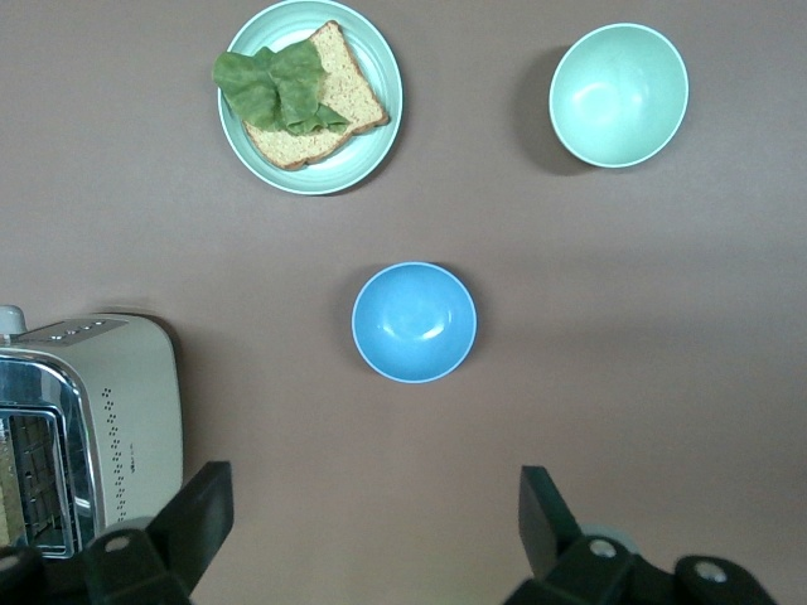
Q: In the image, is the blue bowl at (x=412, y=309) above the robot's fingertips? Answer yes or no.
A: Yes
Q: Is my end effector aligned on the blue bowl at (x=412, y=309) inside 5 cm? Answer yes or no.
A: Yes
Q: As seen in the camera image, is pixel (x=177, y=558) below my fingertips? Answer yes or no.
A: Yes
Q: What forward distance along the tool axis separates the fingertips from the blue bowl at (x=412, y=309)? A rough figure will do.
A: 42 cm
